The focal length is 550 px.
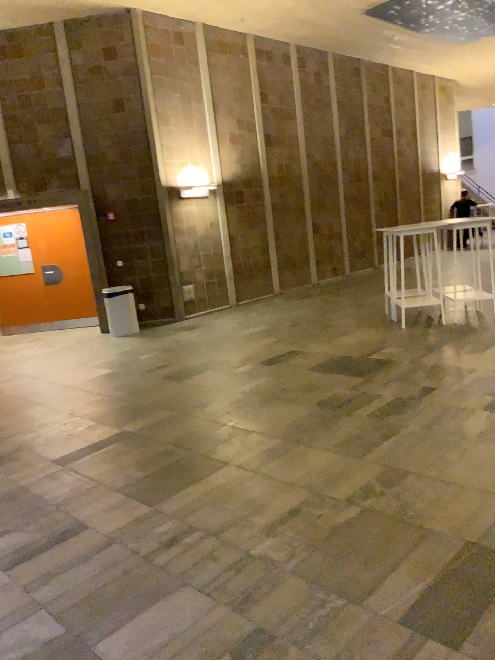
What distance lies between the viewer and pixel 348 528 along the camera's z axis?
2516 mm

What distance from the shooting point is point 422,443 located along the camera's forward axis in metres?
3.30

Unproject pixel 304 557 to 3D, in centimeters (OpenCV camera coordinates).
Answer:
(25, 101, 235)

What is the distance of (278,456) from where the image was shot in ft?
11.1

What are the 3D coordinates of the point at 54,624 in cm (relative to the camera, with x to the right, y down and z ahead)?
(-75, 118, 214)

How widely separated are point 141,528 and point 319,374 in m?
2.55

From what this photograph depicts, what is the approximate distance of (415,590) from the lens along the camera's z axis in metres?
2.07

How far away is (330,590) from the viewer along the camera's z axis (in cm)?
213

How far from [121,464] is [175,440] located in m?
0.43

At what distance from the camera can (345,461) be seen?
320cm

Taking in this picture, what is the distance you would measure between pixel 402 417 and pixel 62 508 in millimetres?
2233

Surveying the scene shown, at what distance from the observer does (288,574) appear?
225 centimetres

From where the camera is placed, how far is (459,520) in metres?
2.47

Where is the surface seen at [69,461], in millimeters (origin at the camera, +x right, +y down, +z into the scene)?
(-1186, 931, 3676)

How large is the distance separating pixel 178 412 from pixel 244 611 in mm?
2393

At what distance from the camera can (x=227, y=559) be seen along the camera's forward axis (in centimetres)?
241
